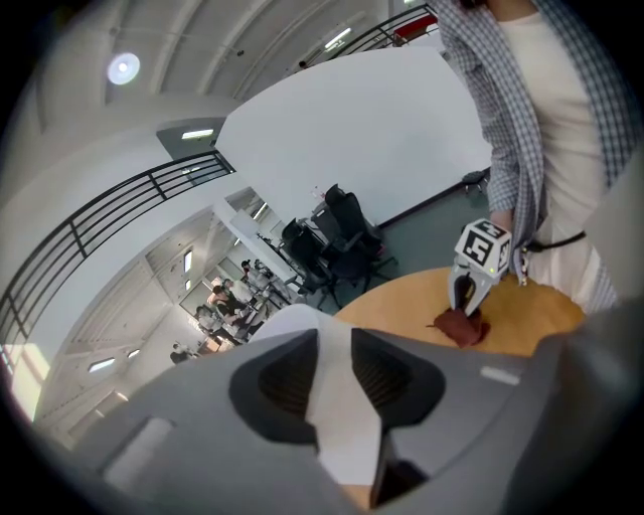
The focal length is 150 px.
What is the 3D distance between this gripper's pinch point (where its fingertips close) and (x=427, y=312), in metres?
0.411

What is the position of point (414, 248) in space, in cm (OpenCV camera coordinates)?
(107.2, -9.1, 172.7)

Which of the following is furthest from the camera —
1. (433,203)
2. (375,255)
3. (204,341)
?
(204,341)

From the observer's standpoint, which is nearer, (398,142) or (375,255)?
(375,255)

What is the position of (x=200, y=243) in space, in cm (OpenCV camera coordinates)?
(-318.1, -31.0, 314.4)

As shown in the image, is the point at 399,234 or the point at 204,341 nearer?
the point at 399,234

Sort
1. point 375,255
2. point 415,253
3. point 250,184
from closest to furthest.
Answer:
point 375,255, point 415,253, point 250,184

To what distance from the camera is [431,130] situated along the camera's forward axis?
1.426 m

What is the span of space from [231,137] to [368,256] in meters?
3.199

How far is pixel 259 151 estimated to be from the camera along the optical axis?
2211 millimetres

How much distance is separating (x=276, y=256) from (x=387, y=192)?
2153 millimetres

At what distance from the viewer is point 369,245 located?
150.4 cm

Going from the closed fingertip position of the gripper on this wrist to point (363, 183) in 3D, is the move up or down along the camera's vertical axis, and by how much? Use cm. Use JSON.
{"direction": "up", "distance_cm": 118.0}

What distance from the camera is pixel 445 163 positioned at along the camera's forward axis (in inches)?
63.81

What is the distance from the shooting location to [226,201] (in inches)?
92.68

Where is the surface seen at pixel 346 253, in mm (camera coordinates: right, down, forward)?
(221, -26, 1731)

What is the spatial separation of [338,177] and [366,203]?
61.9 centimetres

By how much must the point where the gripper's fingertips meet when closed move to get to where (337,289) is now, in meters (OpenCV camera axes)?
(0.134, 0.412, 1.986)

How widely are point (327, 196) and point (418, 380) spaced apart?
162.1cm

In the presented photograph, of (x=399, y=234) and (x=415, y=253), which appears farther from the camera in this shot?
(x=399, y=234)

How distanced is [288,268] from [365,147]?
2.338 metres

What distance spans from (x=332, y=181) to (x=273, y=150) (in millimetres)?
1157

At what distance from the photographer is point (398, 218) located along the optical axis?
7.728ft

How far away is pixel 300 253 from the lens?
161.2 cm

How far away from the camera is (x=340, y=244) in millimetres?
1964

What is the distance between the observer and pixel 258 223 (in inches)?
79.14

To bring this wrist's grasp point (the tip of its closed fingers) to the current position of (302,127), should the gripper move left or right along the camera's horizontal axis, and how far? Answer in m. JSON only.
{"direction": "left", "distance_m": 0.384}
